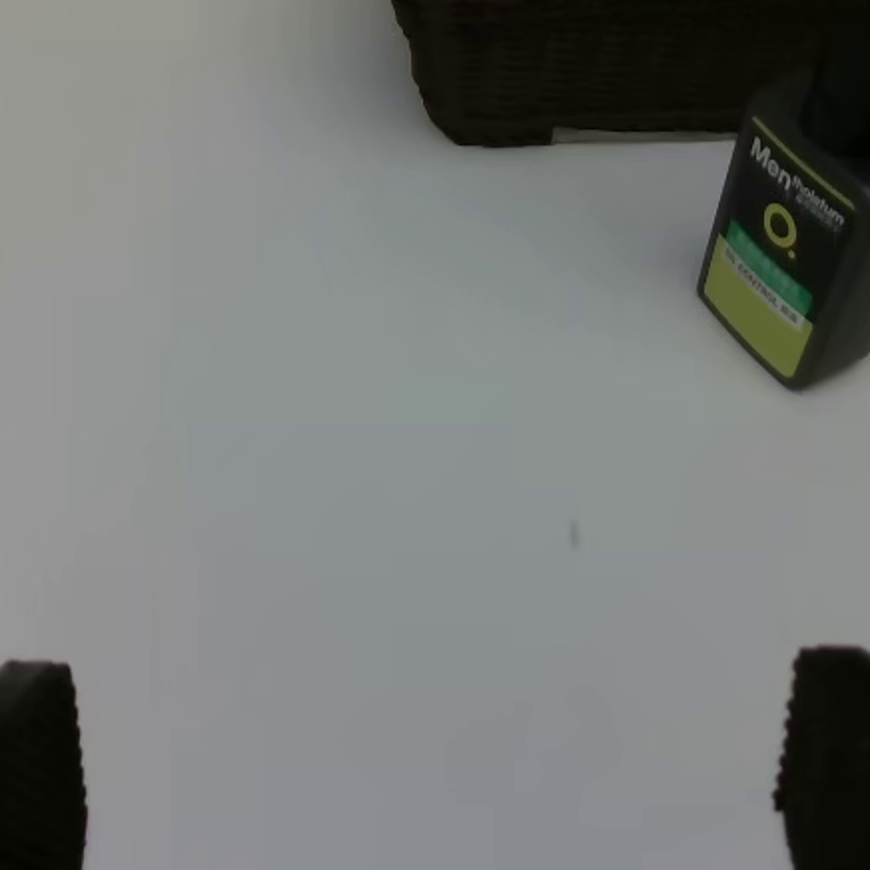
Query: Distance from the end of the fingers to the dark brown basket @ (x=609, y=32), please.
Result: Approximately 0.388m
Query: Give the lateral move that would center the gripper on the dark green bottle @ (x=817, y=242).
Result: 0.130m to the right
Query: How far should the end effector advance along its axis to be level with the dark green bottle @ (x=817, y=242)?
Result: Approximately 0.269m
